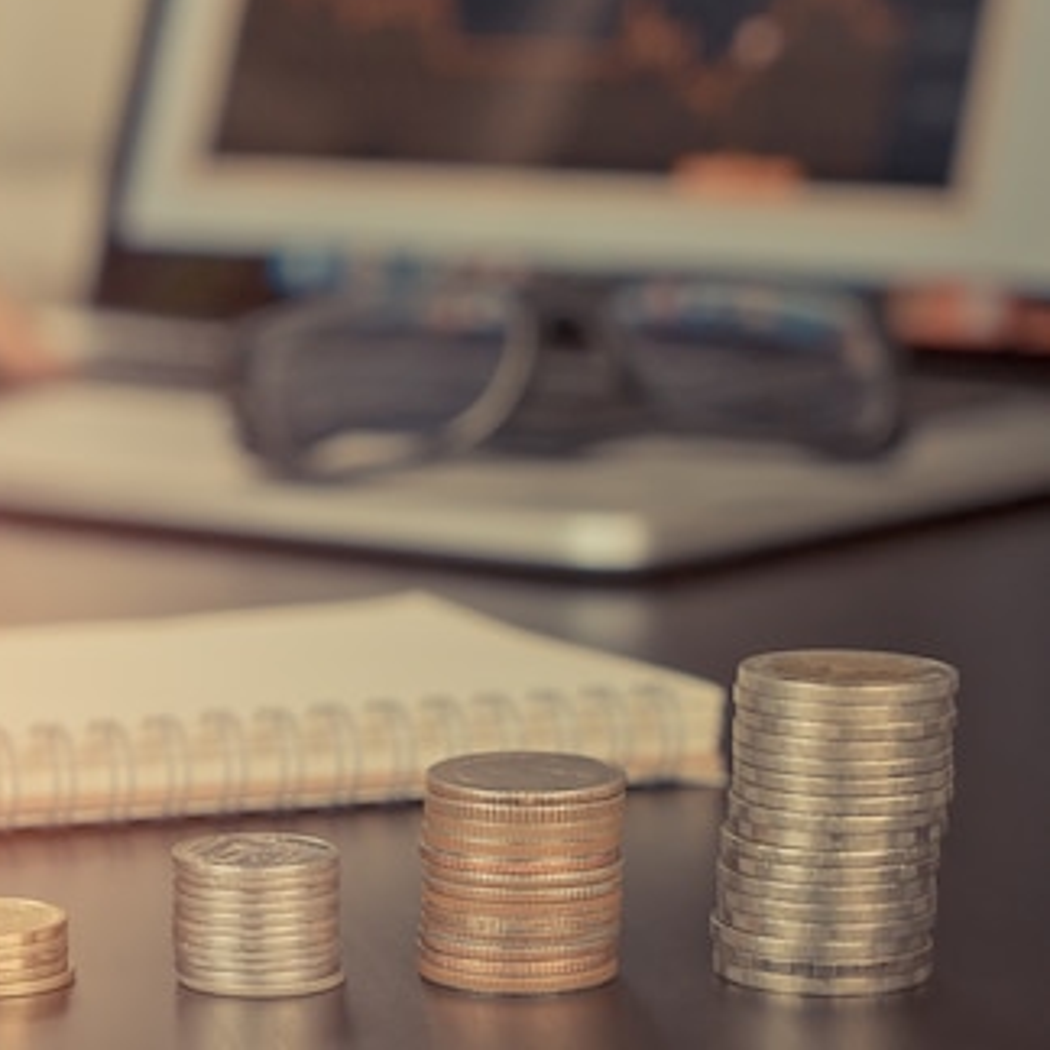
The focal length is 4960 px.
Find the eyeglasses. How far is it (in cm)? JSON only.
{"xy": [562, 367], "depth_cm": 95.4}
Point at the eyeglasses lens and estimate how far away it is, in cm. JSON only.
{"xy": [763, 361], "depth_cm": 92.8}
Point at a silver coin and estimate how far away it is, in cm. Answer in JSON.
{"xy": [847, 675], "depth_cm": 59.4}
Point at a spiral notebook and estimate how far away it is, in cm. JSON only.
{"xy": [150, 721], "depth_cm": 66.2}
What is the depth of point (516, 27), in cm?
106.2
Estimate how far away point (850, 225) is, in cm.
99.7
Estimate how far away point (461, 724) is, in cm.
66.1
